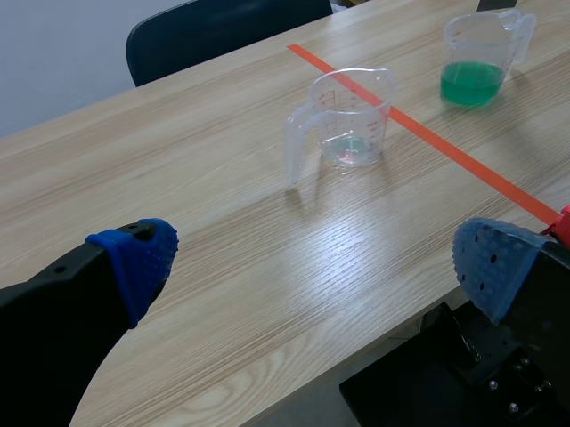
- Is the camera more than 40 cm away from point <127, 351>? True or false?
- False.
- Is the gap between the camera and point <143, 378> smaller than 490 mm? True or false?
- True.
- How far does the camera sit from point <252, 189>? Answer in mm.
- 418 mm.
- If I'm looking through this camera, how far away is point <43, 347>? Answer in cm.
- 6.5 cm.
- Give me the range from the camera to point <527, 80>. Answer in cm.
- 48.4 cm.
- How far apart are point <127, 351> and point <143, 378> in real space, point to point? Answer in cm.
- 3.2 cm.
